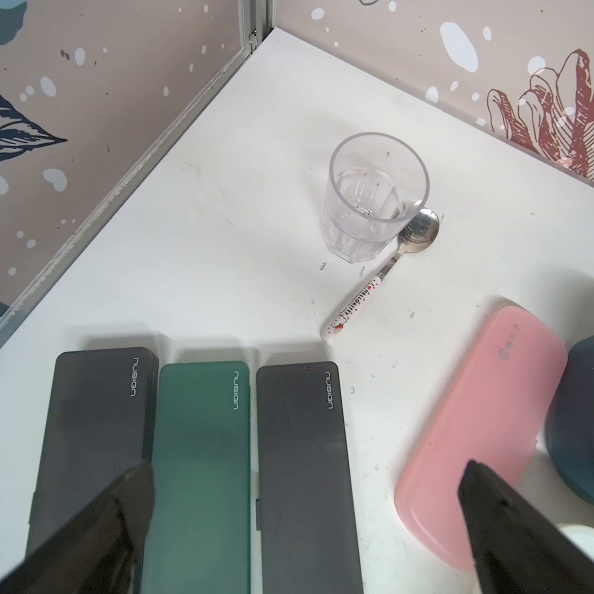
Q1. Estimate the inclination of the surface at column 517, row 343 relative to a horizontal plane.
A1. 2°

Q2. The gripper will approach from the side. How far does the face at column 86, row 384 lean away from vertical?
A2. 88°

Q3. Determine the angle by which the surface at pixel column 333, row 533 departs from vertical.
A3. 88°

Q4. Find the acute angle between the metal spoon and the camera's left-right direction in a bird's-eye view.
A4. 42°

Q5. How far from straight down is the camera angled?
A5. 21°

